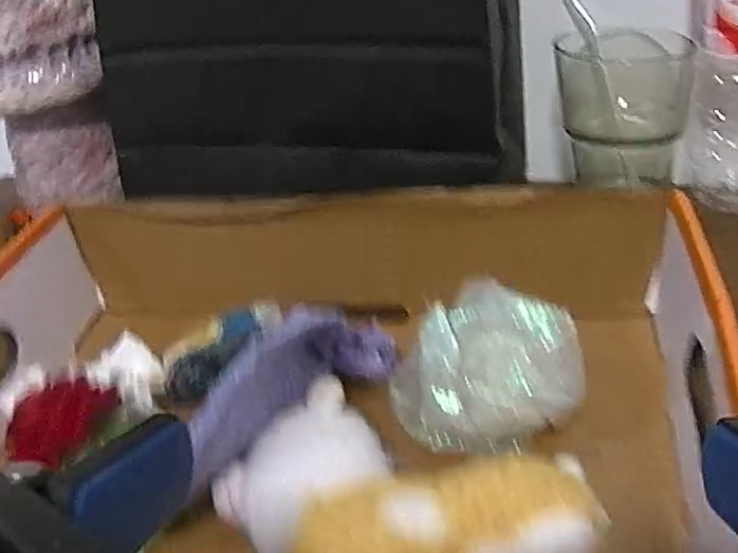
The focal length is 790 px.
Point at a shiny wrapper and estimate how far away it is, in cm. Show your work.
Position in the image: (492, 364)
Edge pixels: (455, 452), (532, 297)
Size in the image = sqrt((532 - 455)**2 + (452 - 297)**2) = 173 px
Real size ~ 6.6 cm
Depth = focal length * real size / size in the image = 790 * 6.6 / 173 = 30.1 cm
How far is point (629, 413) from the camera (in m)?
0.331
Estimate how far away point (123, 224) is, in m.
0.396
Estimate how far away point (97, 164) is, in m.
0.530
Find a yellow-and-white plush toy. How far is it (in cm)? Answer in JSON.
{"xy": [439, 522], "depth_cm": 21.6}
